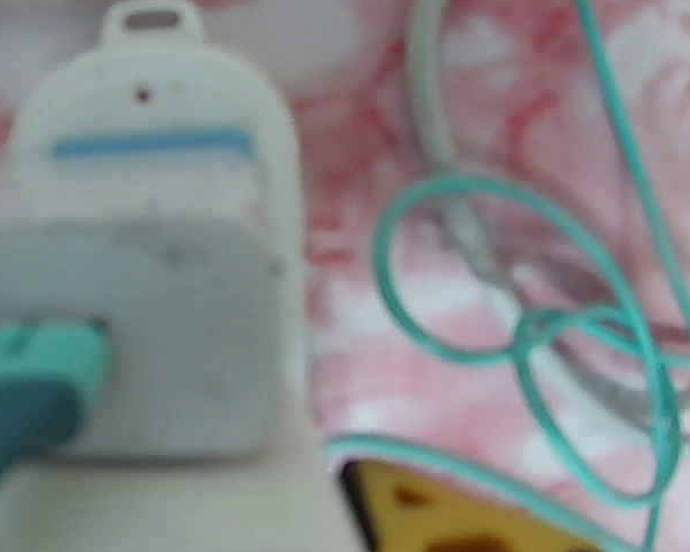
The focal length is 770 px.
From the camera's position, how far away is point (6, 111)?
0.471 ft

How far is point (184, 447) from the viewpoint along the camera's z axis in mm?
82

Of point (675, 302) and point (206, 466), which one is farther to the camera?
point (675, 302)

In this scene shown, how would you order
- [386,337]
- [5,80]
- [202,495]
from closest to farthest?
[202,495], [5,80], [386,337]

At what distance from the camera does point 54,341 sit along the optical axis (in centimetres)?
7.2

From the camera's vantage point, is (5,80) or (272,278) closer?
(272,278)

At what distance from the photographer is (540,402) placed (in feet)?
0.55

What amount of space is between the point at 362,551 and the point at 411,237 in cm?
9.9

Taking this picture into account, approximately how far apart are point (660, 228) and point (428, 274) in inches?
2.37

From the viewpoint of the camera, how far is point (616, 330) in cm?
17.9

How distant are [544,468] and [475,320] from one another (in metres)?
0.05

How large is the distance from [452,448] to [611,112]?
85mm

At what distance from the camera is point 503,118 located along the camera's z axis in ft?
0.53

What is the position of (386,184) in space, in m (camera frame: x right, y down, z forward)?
(0.009, -0.019, 0.160)

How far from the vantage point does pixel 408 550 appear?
76mm

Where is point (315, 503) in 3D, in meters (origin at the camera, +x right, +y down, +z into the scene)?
(-0.002, 0.023, 0.075)

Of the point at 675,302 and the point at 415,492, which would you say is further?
the point at 675,302

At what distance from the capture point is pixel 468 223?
0.541 feet

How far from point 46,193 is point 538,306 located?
0.392 ft

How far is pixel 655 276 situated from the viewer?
177mm

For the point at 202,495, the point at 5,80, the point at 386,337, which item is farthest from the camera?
the point at 386,337

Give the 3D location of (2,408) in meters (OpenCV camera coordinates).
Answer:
(-0.029, 0.013, 0.062)

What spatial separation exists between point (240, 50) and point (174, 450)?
9.3cm
